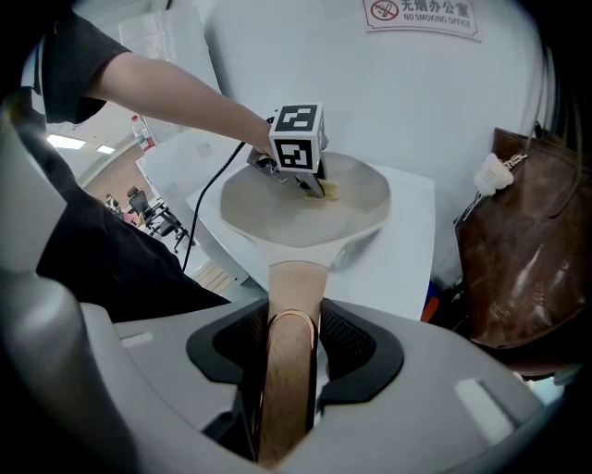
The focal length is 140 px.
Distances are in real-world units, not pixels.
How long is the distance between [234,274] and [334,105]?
1070 mm

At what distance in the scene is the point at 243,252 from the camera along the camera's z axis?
0.222m

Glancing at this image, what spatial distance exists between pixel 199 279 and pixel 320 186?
1.592 m

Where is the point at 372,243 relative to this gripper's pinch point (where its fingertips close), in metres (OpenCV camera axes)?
(0.123, -0.036, 0.089)

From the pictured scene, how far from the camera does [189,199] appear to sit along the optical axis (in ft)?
1.466

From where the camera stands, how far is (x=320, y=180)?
11.96 inches

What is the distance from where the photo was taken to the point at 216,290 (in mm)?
1151

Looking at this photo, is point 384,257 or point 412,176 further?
point 412,176

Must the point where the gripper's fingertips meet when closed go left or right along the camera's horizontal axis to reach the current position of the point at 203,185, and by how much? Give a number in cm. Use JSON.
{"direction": "left", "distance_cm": 39.0}

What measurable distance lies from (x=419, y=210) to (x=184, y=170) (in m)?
0.741

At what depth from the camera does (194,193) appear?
0.480 m

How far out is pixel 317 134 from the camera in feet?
0.503

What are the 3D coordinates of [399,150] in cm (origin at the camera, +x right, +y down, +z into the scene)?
(27.4, -21.5, 28.9)

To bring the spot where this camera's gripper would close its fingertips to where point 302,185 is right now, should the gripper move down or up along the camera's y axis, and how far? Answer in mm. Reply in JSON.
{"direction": "up", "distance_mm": 146}

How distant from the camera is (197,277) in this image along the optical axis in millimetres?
1301

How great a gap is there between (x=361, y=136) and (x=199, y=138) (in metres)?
0.592

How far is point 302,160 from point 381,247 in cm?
17.2

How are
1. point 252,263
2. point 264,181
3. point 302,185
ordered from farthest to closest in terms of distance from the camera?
1. point 264,181
2. point 302,185
3. point 252,263

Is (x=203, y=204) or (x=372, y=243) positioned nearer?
(x=372, y=243)

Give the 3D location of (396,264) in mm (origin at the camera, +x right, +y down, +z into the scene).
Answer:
(137, 45, 164)

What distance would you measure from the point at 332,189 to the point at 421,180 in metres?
0.231

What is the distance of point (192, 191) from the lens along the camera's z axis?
1.626 ft

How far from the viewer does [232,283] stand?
1.124 m

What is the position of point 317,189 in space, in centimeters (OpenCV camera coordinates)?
(4.7, -9.0, 28.7)

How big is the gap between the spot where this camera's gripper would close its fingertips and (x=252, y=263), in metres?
0.114

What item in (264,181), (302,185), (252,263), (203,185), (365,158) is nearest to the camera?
(252,263)

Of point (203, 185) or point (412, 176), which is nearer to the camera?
point (412, 176)
